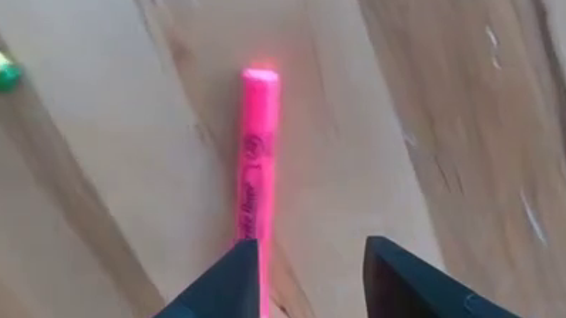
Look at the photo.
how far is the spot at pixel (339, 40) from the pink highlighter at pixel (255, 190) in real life 4.6 centimetres
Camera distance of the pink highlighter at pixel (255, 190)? 12.8 centimetres
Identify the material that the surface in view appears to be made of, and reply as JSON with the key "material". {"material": "wood"}
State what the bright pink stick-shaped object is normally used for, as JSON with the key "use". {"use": "marking or highlighting text"}
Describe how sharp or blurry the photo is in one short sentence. The photo is somewhat blurry, with soft detail throughout.
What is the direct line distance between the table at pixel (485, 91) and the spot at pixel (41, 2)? 11.9 centimetres
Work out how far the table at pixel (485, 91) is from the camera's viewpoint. 12.3 centimetres
